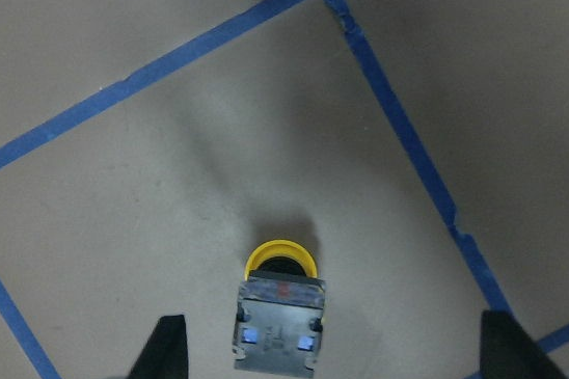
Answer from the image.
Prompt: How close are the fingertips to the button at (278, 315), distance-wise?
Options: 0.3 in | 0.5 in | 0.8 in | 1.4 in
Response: 1.4 in

